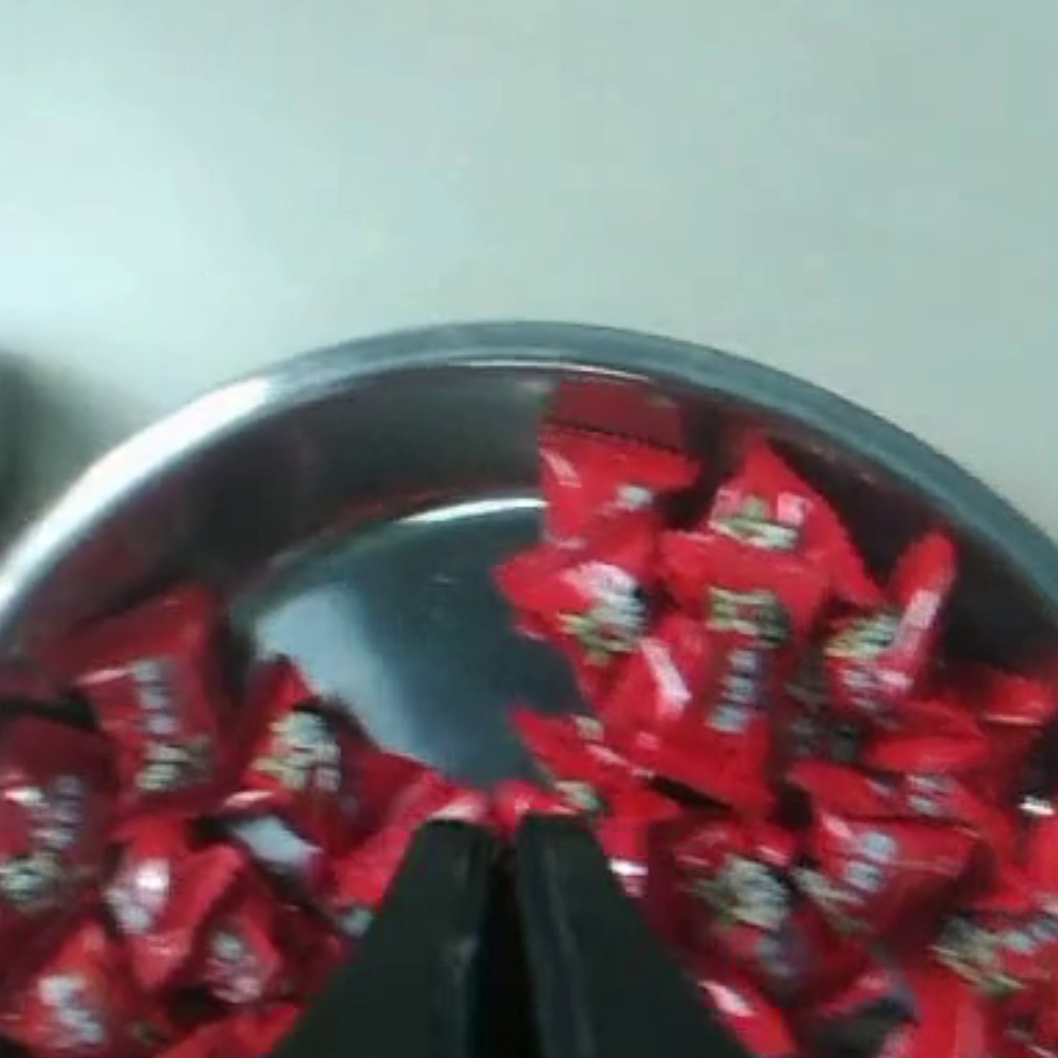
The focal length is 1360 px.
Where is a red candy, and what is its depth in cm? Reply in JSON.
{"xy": [51, 787], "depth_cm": 24.3}
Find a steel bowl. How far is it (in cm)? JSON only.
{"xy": [344, 486], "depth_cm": 25.3}
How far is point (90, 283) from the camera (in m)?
0.287
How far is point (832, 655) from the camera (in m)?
0.227
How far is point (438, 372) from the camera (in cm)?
23.3
